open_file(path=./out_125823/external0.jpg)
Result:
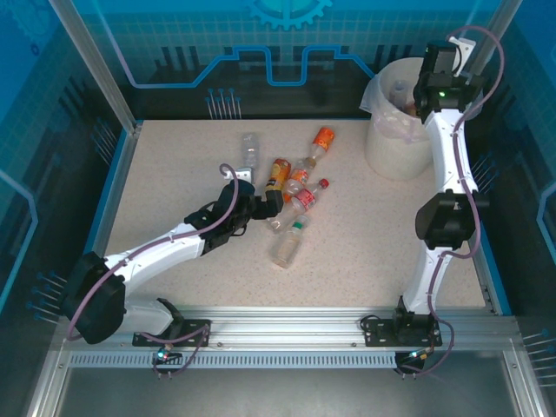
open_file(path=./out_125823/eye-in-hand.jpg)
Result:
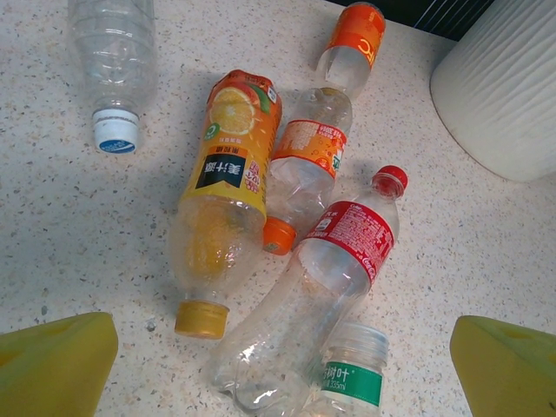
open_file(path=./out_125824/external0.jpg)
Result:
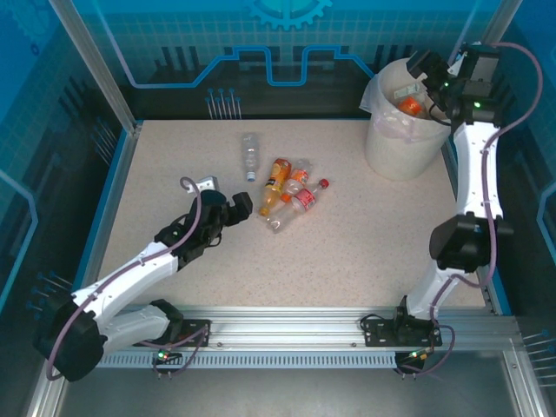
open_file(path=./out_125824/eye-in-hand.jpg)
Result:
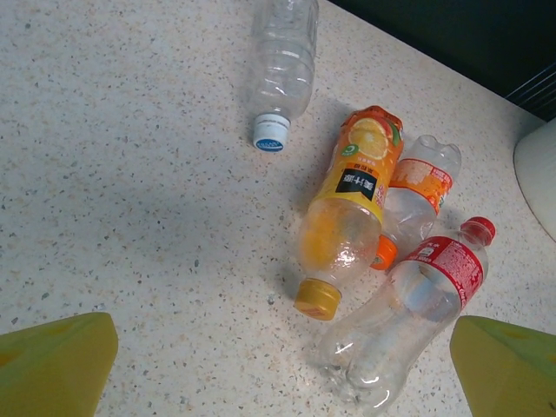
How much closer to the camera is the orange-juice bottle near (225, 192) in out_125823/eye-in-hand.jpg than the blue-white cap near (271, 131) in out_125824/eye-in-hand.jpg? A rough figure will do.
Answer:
71 millimetres
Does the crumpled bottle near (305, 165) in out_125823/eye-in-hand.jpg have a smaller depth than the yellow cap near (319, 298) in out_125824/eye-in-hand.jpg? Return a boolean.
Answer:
False
